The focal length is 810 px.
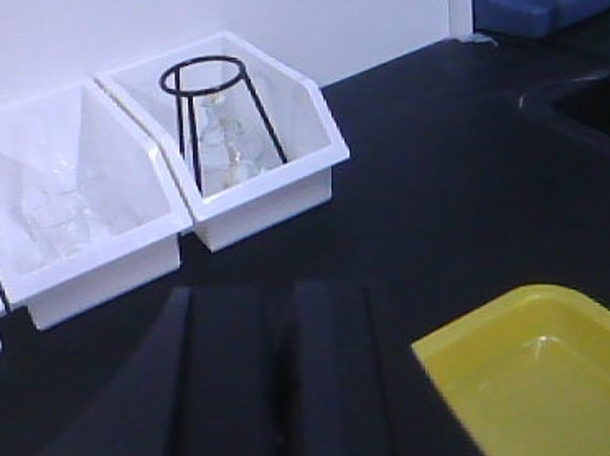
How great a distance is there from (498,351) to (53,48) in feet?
1.620

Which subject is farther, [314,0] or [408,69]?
[408,69]

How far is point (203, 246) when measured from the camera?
0.725 meters

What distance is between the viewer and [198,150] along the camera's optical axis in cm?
73.0

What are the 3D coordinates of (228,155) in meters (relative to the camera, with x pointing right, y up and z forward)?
(-0.072, 0.068, 0.766)

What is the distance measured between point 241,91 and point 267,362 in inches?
26.48

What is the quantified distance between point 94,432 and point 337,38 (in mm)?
889

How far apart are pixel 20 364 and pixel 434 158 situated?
1.378ft

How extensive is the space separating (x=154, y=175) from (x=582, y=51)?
54.4 centimetres

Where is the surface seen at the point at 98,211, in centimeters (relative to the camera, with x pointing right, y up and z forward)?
(-19.9, 1.6, 78.0)

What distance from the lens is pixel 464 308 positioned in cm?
62.3

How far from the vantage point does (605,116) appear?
35.32 inches

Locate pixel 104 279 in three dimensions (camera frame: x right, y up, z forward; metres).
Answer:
(-0.163, -0.041, 0.665)

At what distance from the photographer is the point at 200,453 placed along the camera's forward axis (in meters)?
0.086

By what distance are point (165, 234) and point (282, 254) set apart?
0.107 m

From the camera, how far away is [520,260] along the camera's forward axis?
660mm

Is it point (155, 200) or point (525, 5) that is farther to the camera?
point (525, 5)

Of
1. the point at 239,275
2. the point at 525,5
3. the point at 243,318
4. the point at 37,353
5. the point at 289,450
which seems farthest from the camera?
the point at 525,5

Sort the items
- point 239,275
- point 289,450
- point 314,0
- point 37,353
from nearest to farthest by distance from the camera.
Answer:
point 289,450 < point 37,353 < point 239,275 < point 314,0

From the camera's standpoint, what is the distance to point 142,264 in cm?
67.8

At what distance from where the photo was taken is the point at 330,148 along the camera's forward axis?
0.711 m

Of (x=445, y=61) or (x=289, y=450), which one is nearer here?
(x=289, y=450)

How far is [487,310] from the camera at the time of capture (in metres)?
0.572
